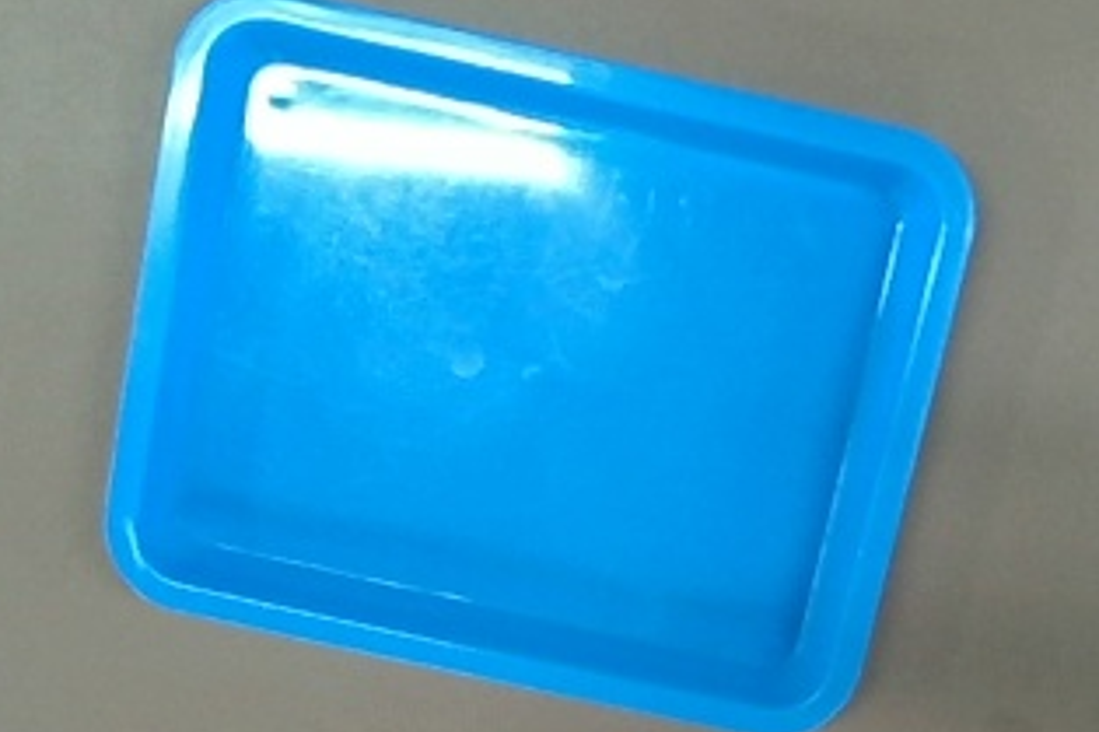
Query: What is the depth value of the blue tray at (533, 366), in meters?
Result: 0.595 m
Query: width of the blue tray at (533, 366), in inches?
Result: 13.1 in
